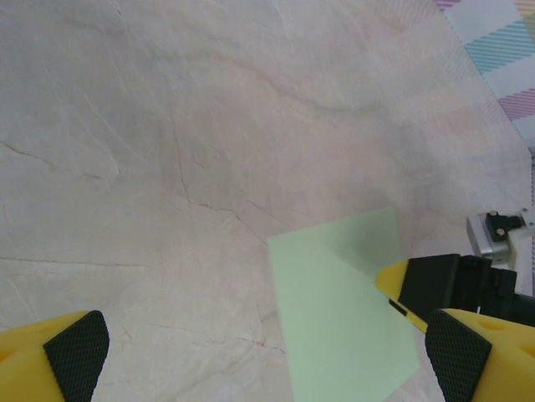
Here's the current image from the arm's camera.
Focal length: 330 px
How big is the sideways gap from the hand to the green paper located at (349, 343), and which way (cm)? right by 8.2 cm
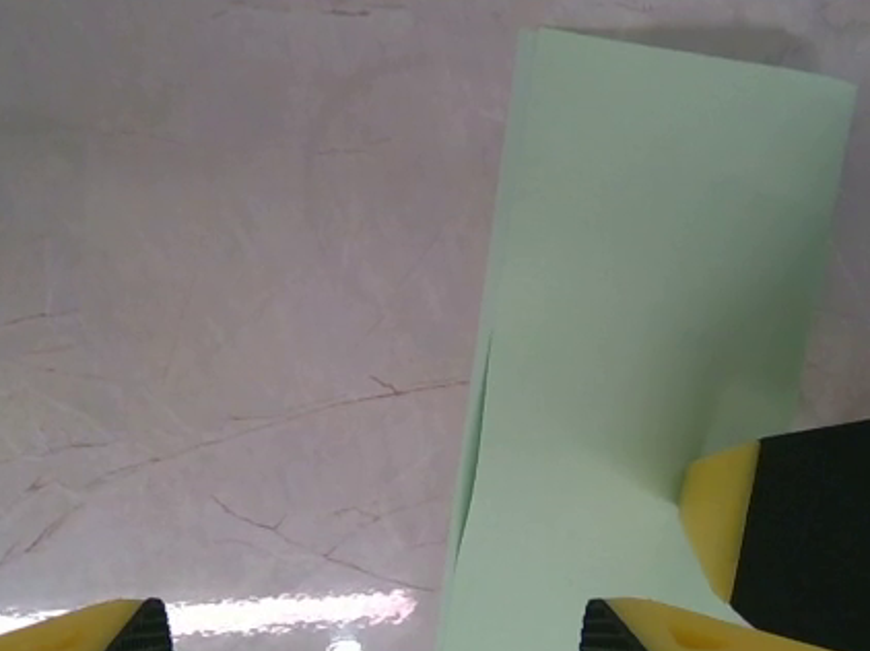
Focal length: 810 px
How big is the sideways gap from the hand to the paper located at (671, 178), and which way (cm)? right by 7.5 cm
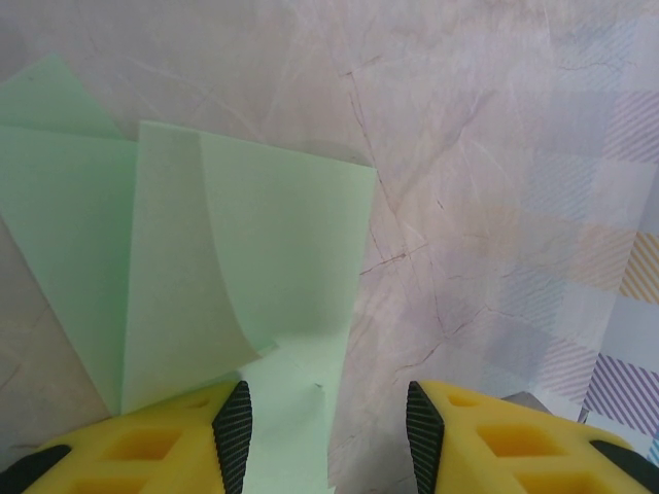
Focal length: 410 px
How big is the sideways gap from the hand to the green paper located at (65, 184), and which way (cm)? left by 3.9 cm
